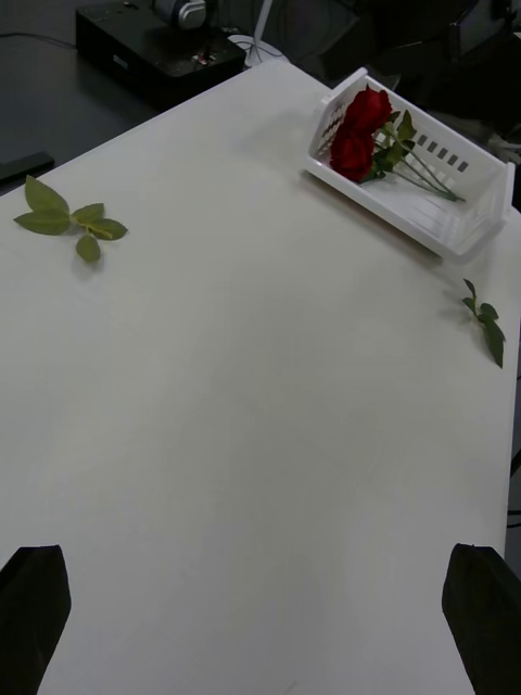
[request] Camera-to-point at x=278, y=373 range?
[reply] 0.509 metres.
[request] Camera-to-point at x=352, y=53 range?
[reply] 0.333 metres.
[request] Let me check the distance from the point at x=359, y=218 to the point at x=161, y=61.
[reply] 1.734 metres.
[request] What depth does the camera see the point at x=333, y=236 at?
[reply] 0.699 metres.
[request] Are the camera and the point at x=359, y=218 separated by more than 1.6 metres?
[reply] Nope.
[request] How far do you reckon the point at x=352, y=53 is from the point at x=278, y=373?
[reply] 0.320 metres.
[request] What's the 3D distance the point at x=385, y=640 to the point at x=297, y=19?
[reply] 3.992 metres.
